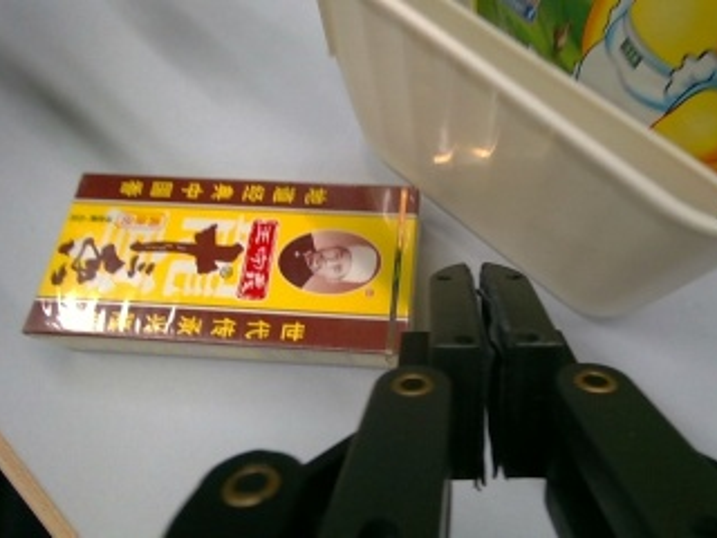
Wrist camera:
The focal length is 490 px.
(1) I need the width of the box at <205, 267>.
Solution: 61 mm
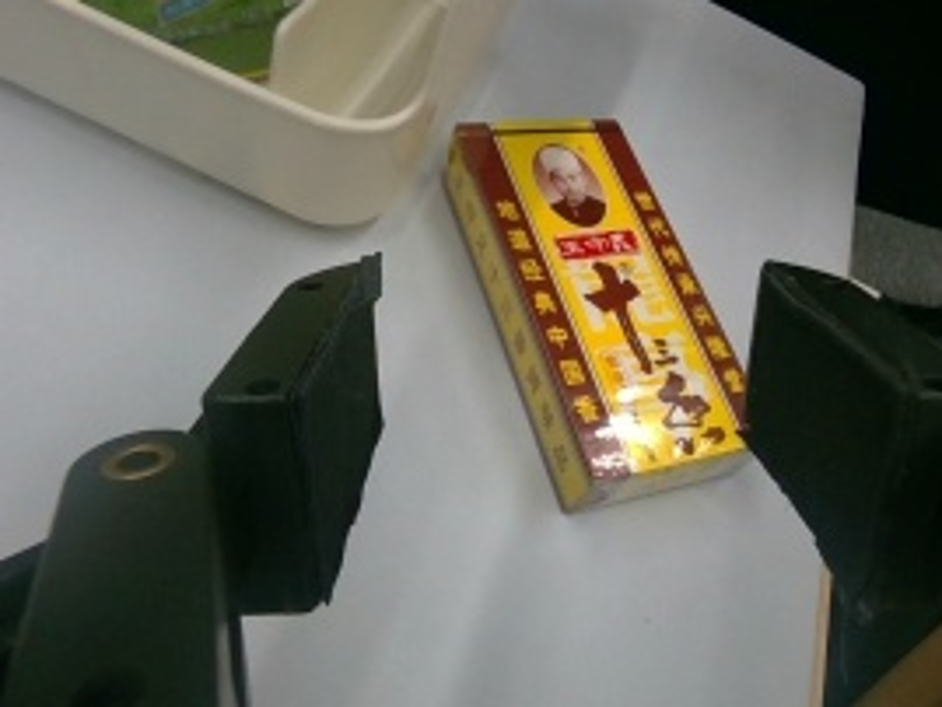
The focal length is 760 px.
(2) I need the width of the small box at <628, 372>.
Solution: 60 mm
